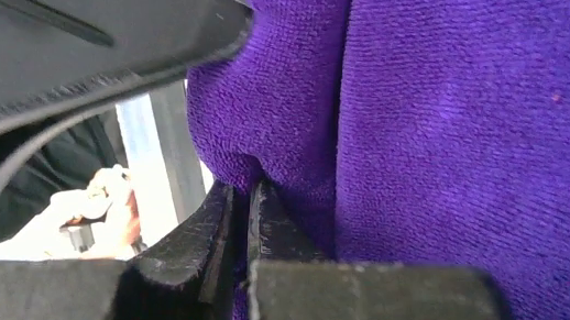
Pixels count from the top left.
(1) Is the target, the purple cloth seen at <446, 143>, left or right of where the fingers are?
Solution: Right.
